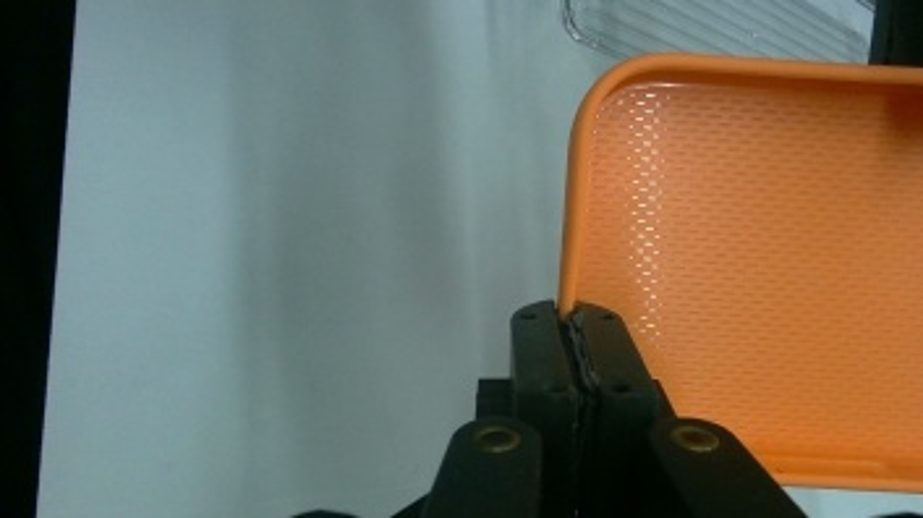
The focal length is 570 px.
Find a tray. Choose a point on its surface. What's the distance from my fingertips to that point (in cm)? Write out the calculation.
Where the fingertips would meet: at (556, 346), depth ≈ 11.2 cm
Tray: at (819, 249), depth ≈ 9.2 cm
Ahead = object depth - fingertip depth = 9.2 - 11.2 = -2.0 cm
Right of the fingertips ≈ 4.1 cm
Down from the fingertips ≈ -1.7 cm
Distance = √(ahead² + right² + down²) = √((-2.0)² + 4.1² + (-1.7)²) = 4.9 cm
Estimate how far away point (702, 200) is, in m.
0.09
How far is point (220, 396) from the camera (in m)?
0.14
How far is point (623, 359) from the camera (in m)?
0.08
